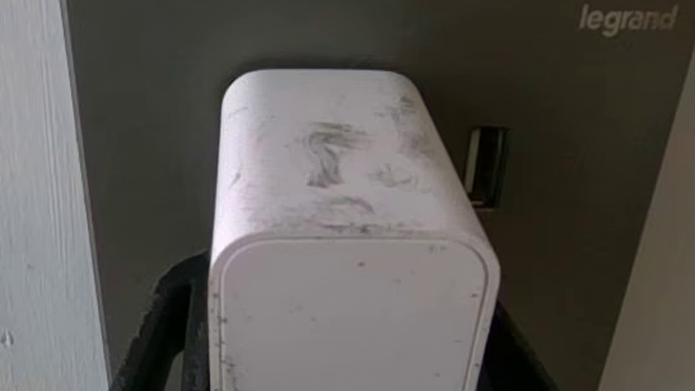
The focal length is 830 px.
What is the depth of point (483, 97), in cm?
12.5
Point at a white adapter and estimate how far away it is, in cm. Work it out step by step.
Position in the image: (353, 263)
Edges: (209, 331), (486, 331)
Size in the image = 486 - 209 = 277 px
True size: about 3.0 cm
Distance = focal length * true size / size in the image = 830 * 3.0 / 277 = 9.0 cm
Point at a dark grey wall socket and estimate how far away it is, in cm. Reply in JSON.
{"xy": [539, 52], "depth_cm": 12.1}
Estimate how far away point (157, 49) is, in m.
0.124
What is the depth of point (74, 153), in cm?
14.2
